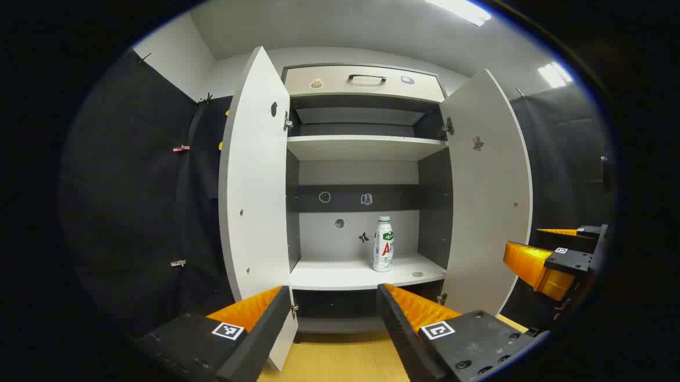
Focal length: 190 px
From the lens, the spot at pixel (468, 208) is about 38.8 cm away.
The small round disc near (417, 274) and the dark handle near (367, 76) are 72.7 cm apart.
The camera is separated from the small round disc near (417, 274) by 48.8 cm.
The distance between the camera and the white bottle near (383, 244) comes out to 55.7 cm.
The dark handle near (367, 76) is at a depth of 49.1 cm.
Relative to the camera, the spot at pixel (209, 119) sits at a depth of 83.3 cm.
Between the spot at pixel (398, 248) and the spot at pixel (285, 238), the nearer to the camera turns out to be the spot at pixel (285, 238).
Measured from the camera, the spot at pixel (351, 298) is 63.5 cm away.
